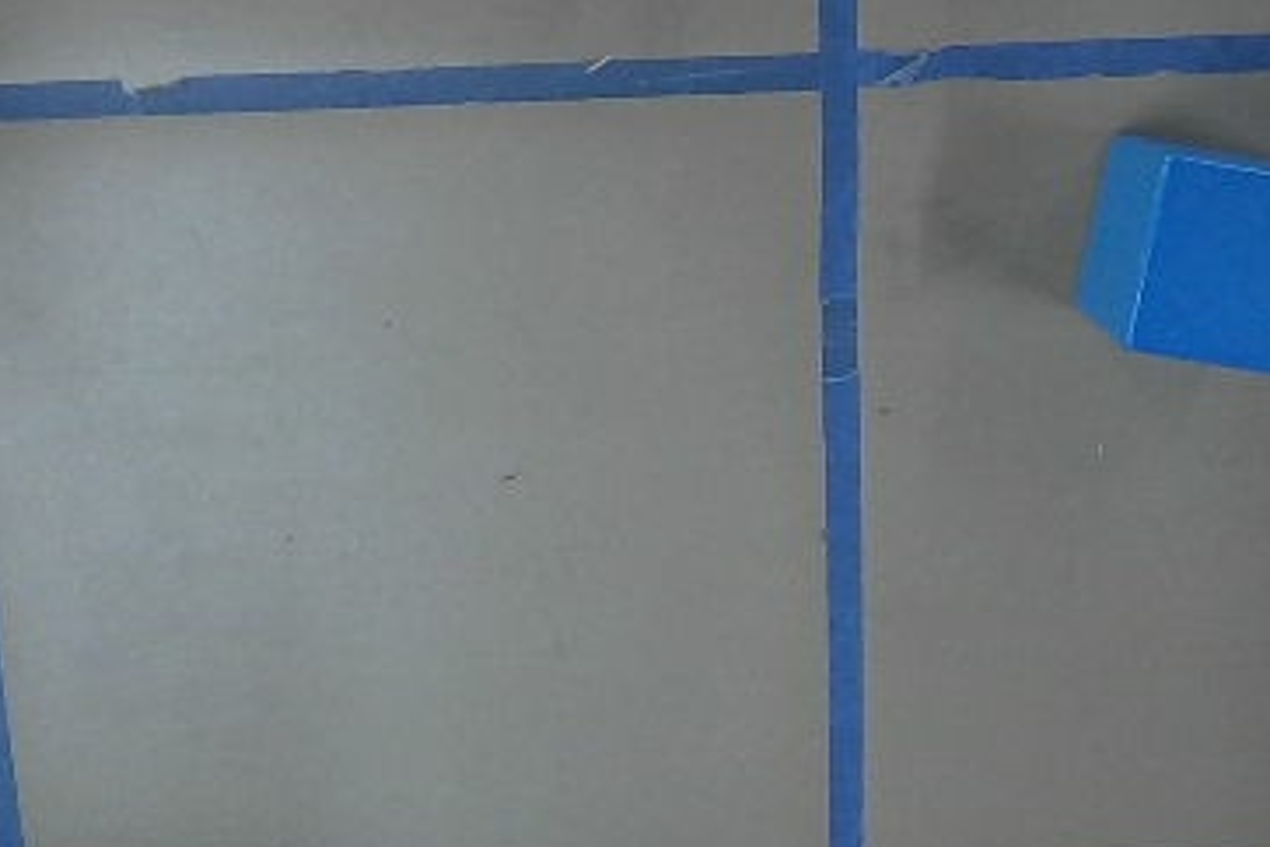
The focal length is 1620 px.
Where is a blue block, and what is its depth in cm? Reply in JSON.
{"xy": [1215, 253], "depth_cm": 39.0}
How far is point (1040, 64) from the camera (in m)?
0.432
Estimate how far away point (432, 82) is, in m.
0.431
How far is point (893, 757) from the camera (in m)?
0.470
